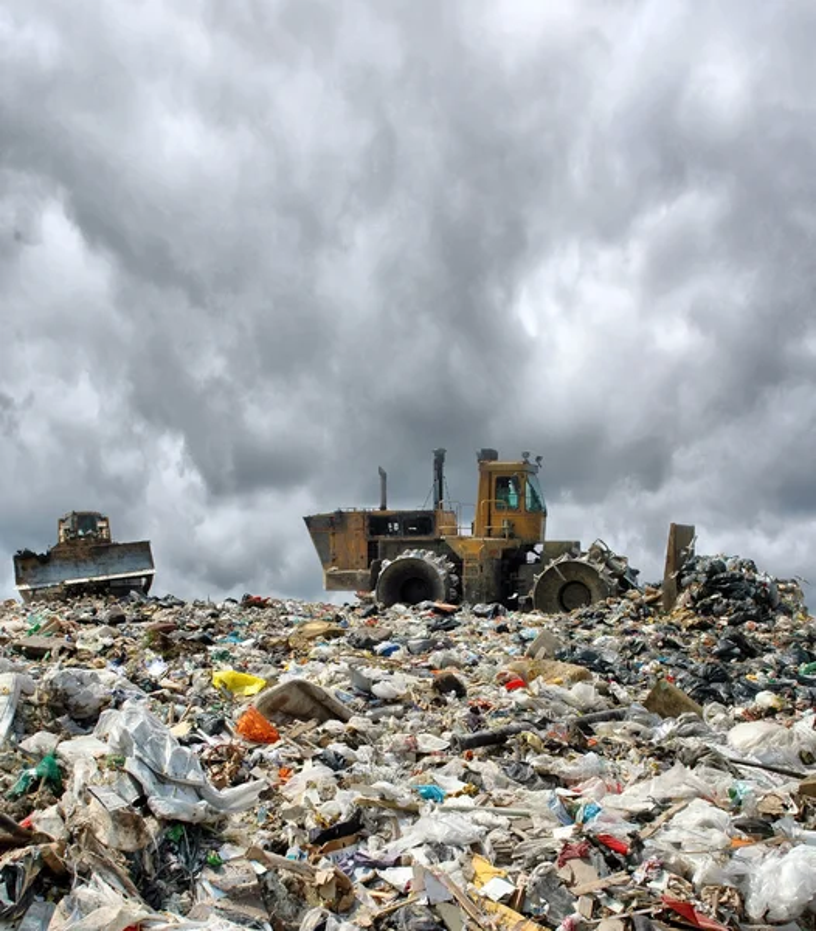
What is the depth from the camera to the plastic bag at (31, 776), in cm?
395.5
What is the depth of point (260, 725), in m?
5.191
